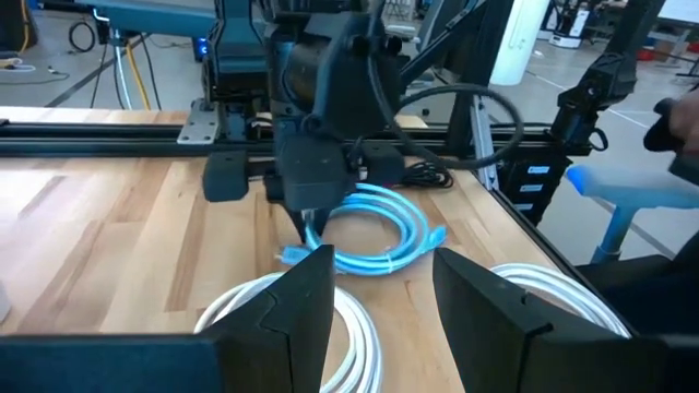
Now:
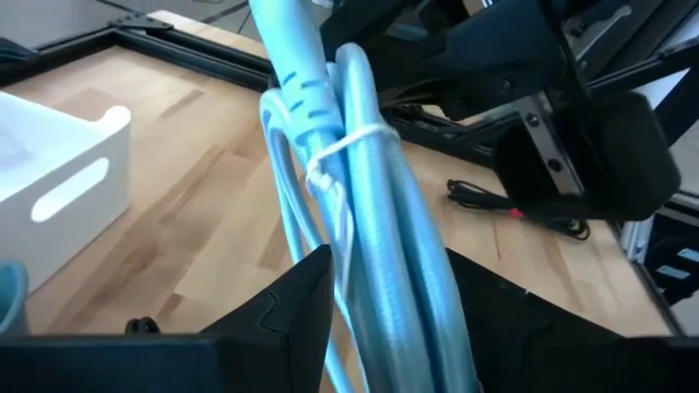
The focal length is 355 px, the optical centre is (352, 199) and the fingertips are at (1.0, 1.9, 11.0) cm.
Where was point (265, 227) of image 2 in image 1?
[165, 275]
